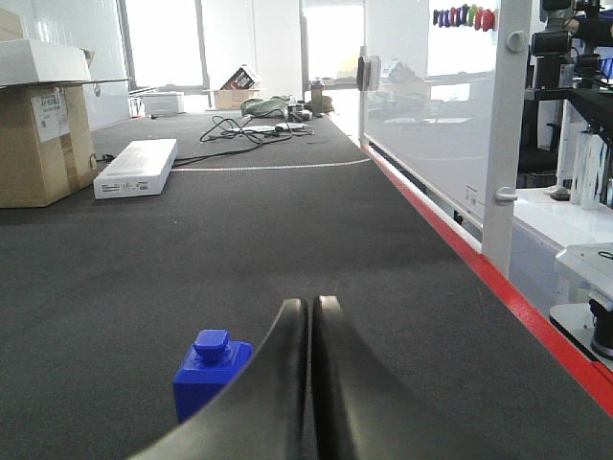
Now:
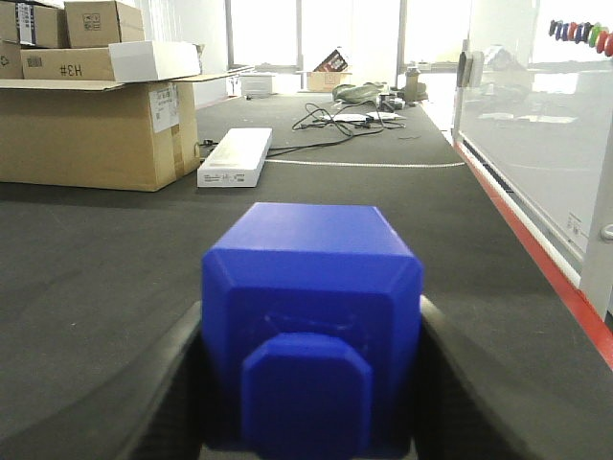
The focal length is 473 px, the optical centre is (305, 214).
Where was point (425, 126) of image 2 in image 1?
[333, 132]
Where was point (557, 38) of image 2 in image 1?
[441, 26]
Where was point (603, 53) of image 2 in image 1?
[481, 29]
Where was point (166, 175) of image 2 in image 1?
[57, 189]
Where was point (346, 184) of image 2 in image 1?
[256, 185]
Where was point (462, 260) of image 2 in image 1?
[372, 240]
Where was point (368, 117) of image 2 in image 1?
[277, 127]
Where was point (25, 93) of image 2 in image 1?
out of view
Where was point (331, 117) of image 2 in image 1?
[240, 128]
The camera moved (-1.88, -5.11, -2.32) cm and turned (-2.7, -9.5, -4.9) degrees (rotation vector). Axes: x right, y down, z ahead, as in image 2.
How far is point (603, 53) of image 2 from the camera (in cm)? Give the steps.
Same point in image 1: (481, 29)
Lens distortion: small
Without the rotation = (481, 29) rotated by (2.7, 9.5, 4.9) degrees = (600, 7)
Shift in y = 7 - 53 = -46 px
Pixels from centre = 7 - 214 = -207 px
Depth = (focal length · move down - pixels from centre · move ahead) / shift = (473 · (-5.11) - (-207) · (-2.32)) / (-46) = (-2417.03 - 480.24) / (-46) = -2897.27 / (-46) = 63.0 cm
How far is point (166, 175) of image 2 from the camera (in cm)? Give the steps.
Same point in image 1: (57, 189)
Lens distortion: small
Without the rotation = (57, 189) rotated by (2.7, 9.5, 4.9) degrees = (153, 152)
Shift in y = 152 - 175 = -23 px
Pixels from centre = 152 - 214 = -62 px
Depth = (focal length · move down - pixels from centre · move ahead) / shift = (473 · (-5.11) - (-62) · (-2.32)) / (-23) = (-2417.03 - 143.84) / (-23) = -2560.87 / (-23) = 111.3 cm
